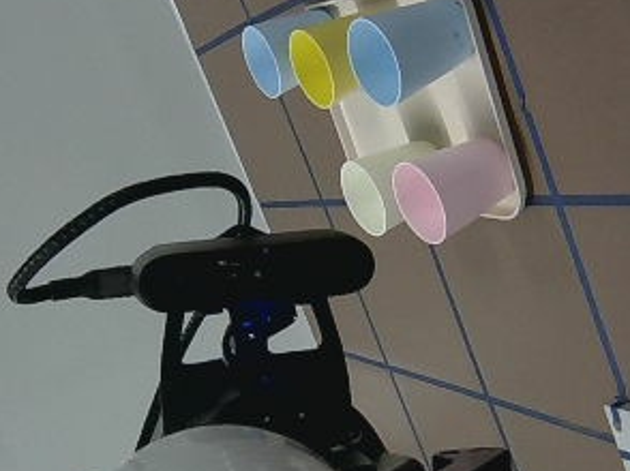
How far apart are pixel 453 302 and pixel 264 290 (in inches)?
29.47

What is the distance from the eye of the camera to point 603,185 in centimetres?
76.6

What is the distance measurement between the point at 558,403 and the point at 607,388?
92mm

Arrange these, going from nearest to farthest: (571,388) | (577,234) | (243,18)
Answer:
(577,234) → (571,388) → (243,18)

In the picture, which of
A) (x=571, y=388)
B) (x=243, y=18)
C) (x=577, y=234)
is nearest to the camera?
(x=577, y=234)

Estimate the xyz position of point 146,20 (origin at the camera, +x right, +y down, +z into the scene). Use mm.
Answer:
(-290, -371, 1723)

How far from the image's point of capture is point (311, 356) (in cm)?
34.6

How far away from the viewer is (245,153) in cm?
145.2

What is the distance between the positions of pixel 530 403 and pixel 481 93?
0.348 m

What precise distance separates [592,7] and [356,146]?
0.443m

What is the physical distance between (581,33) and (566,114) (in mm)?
73

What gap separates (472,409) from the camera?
114.8cm

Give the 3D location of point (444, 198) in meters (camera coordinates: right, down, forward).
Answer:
(0.106, -0.030, 0.820)

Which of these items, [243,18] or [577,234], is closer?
[577,234]

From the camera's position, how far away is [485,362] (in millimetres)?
1069

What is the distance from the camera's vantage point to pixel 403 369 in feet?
4.214

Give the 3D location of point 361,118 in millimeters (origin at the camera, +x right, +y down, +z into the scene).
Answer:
(49, -124, 1068)

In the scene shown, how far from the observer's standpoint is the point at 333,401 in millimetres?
336

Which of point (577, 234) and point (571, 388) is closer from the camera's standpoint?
point (577, 234)

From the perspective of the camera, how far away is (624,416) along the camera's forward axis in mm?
857

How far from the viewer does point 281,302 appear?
13.84 inches

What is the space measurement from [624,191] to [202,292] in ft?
1.605
